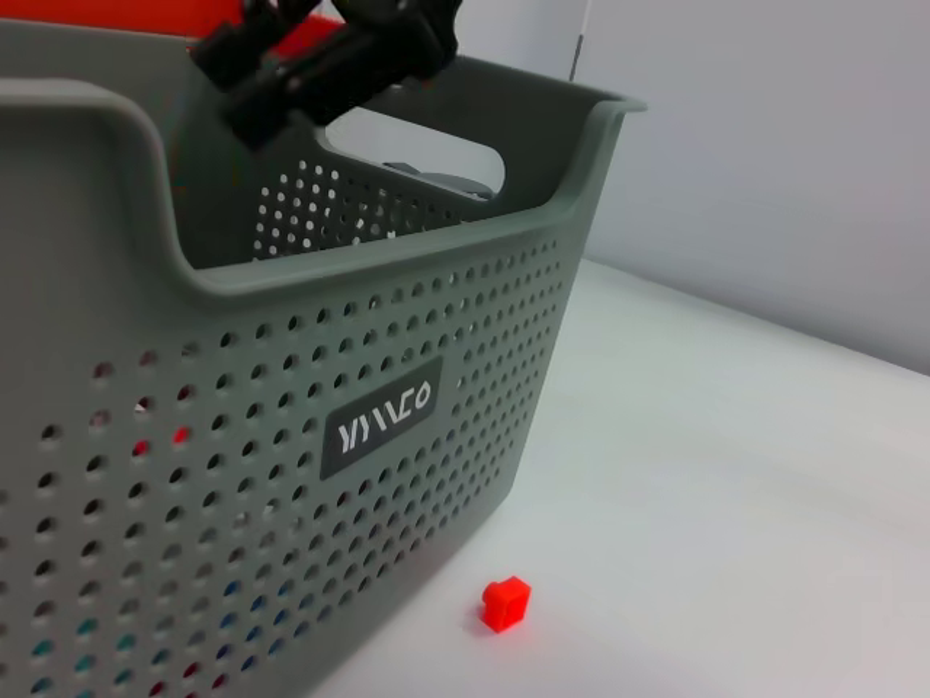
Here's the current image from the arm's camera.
[request] How wide is the block at pixel (506, 602) from the gripper's point of view?
[reply] 1.8 cm
